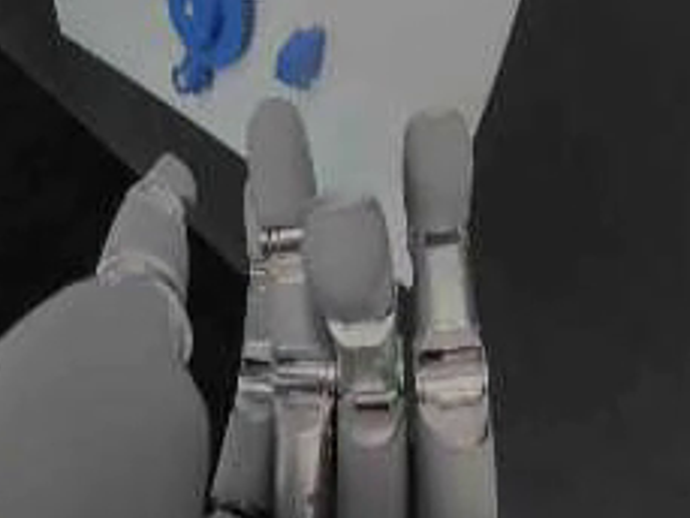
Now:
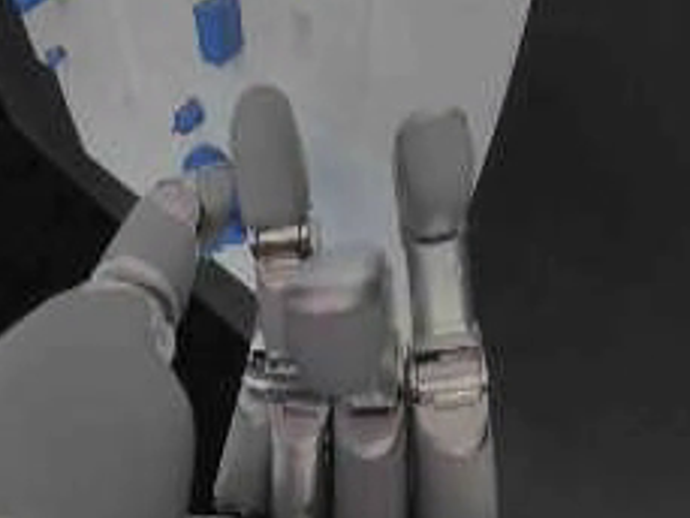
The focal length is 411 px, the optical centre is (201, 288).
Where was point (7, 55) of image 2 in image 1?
out of view
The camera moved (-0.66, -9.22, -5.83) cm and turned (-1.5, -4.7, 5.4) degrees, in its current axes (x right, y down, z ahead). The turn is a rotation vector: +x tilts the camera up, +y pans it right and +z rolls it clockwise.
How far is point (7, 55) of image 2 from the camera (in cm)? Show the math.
Same point in image 1: out of view, so can't triangulate
Estimated depth ≈ 47.0 cm
